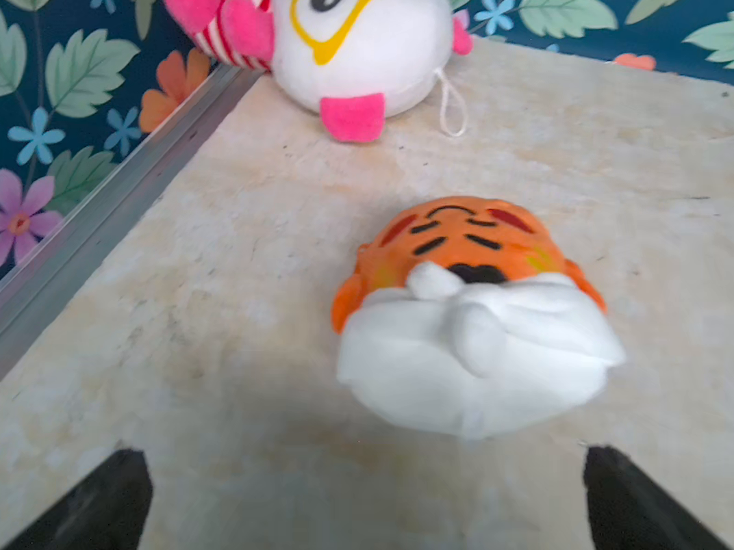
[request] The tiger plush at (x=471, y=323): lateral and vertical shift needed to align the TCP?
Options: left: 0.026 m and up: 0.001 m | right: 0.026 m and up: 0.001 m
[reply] right: 0.026 m and up: 0.001 m
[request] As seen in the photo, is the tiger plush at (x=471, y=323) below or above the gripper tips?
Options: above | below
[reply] above
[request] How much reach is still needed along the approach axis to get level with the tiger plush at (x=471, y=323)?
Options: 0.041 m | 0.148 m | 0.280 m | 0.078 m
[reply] 0.041 m
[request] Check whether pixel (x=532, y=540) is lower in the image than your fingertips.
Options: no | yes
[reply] yes
